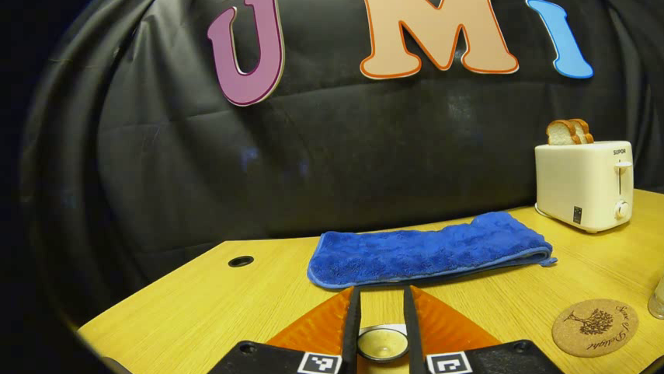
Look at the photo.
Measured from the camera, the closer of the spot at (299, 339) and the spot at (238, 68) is the spot at (299, 339).
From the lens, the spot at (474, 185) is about 45.2 cm away.
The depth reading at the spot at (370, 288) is 28.3 cm.
